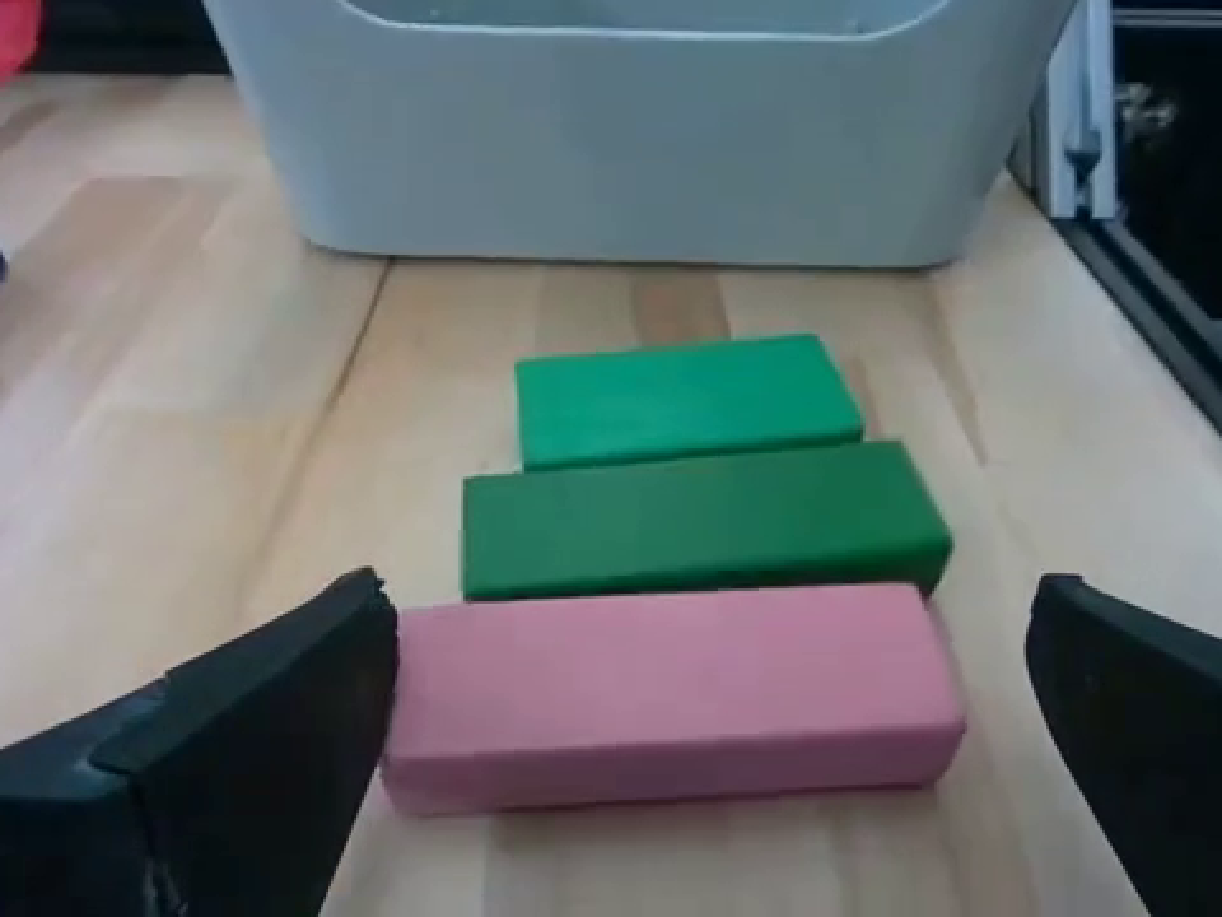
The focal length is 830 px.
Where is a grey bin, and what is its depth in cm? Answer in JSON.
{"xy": [637, 115], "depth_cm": 17.7}
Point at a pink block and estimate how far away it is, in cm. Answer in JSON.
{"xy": [668, 691], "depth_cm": 10.7}
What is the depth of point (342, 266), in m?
0.206
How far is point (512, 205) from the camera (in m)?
0.194
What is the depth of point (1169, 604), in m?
0.135
